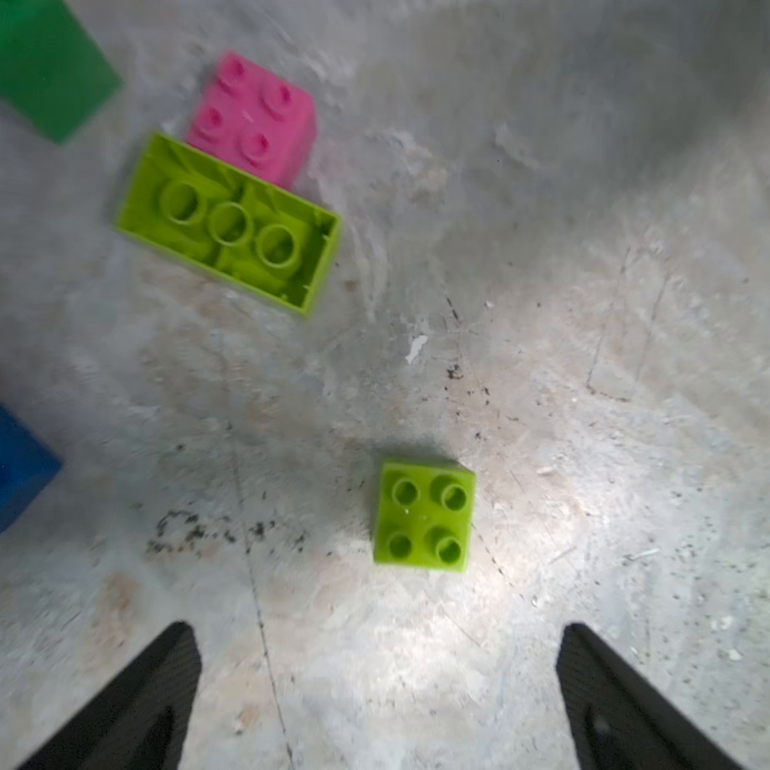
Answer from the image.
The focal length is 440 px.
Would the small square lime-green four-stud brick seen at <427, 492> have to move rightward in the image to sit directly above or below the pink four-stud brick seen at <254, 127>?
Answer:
No
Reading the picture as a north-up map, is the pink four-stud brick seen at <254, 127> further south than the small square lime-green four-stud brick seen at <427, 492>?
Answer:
No
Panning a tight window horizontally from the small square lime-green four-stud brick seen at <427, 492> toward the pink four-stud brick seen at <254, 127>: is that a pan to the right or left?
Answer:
Left
